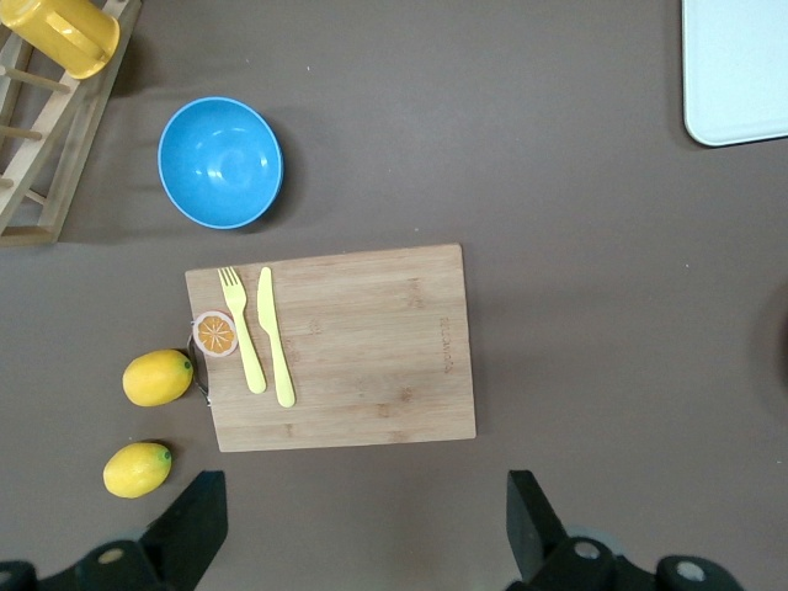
In the camera picture, the jaws need to travel toward the yellow knife near (266, 308) by going up.
To be level with the cutting board near (373, 323), the gripper must still advance 405 millimeters.
The TCP must translate sideways to align with the yellow knife near (266, 308), by 148 millimeters left.
Along the gripper's pointing direction, the yellow knife near (266, 308) lies ahead of the fingertips by 410 millimeters.
